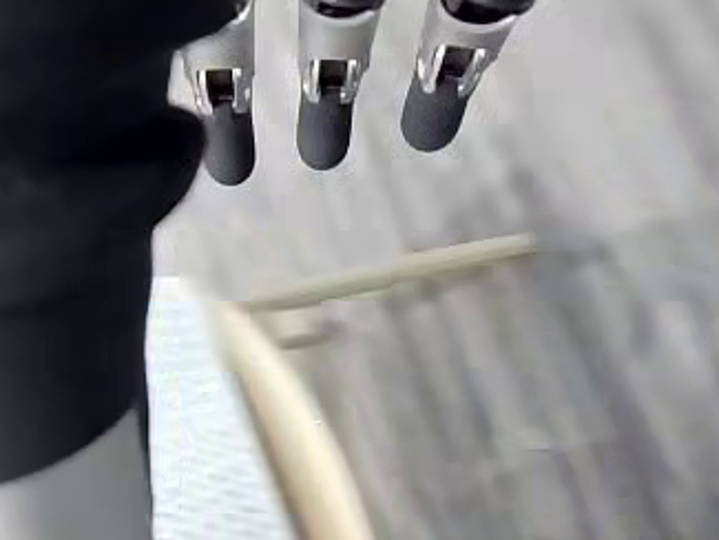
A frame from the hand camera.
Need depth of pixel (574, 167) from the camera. 73.9 cm
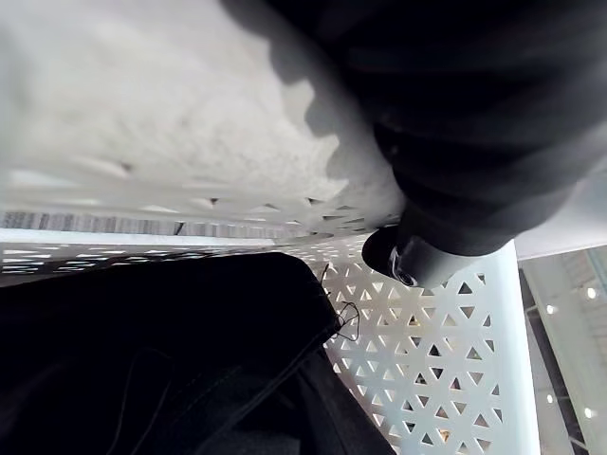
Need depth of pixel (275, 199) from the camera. 7.4 cm
